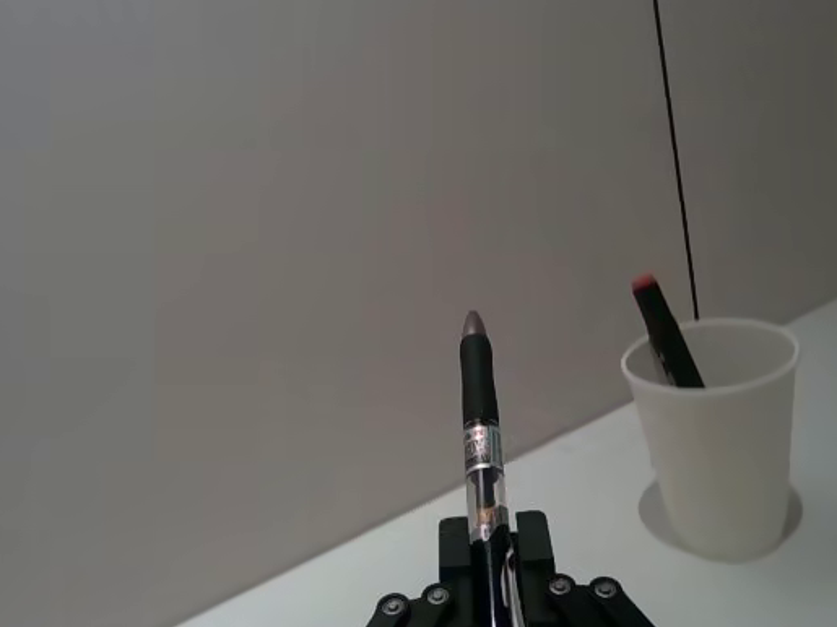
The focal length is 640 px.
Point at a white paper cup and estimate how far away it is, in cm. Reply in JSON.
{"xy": [720, 436], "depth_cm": 30.9}
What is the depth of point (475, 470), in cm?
17.9
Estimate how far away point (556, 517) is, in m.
0.421
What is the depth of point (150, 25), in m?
0.331
